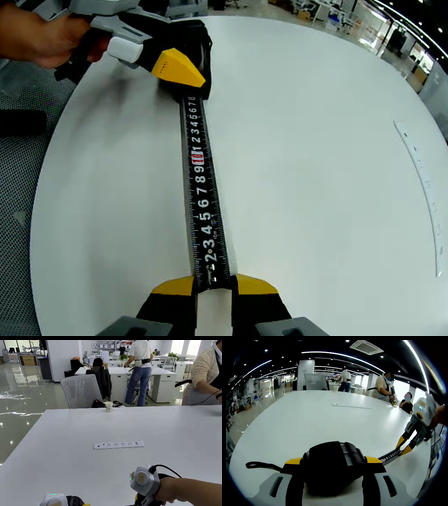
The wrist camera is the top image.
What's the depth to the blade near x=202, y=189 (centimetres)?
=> 13 centimetres, roughly.
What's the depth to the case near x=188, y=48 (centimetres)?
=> 16 centimetres, roughly.
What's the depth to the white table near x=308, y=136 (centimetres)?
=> 19 centimetres, roughly.
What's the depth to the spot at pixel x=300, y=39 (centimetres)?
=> 34 centimetres, roughly.
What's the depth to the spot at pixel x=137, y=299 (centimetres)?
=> 11 centimetres, roughly.
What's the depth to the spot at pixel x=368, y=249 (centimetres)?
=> 14 centimetres, roughly.
